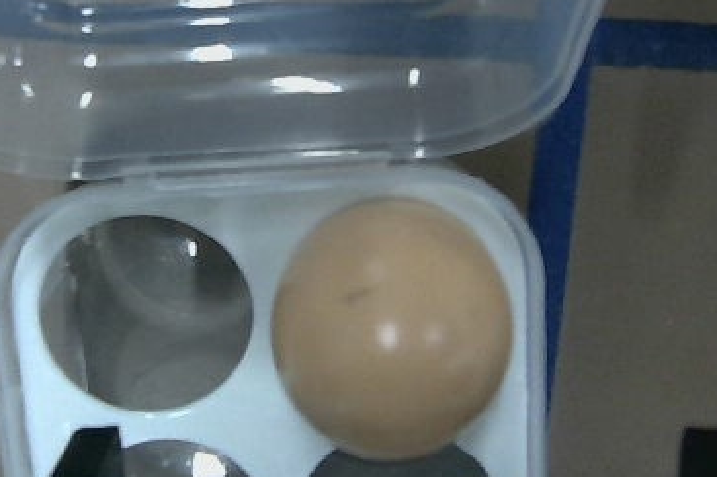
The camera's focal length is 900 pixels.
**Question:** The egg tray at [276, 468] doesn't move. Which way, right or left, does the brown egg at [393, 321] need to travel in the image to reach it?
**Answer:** left

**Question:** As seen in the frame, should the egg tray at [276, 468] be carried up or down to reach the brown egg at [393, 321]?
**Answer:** up

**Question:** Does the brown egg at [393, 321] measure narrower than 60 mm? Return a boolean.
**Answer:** true

